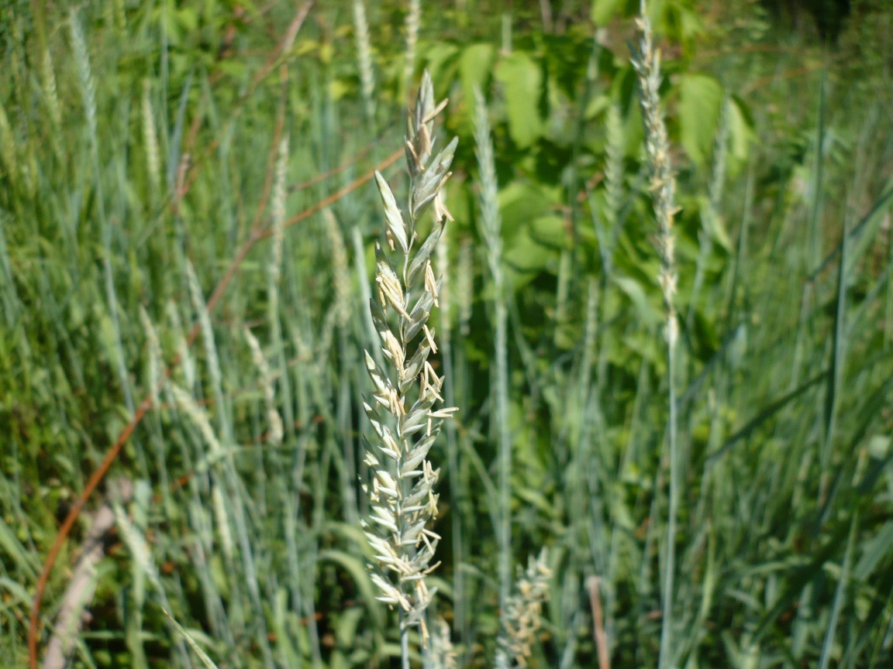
How far away from the viewer does the broad green leaf @ 522,96 sit?
Answer:
Approx. 76.2 cm
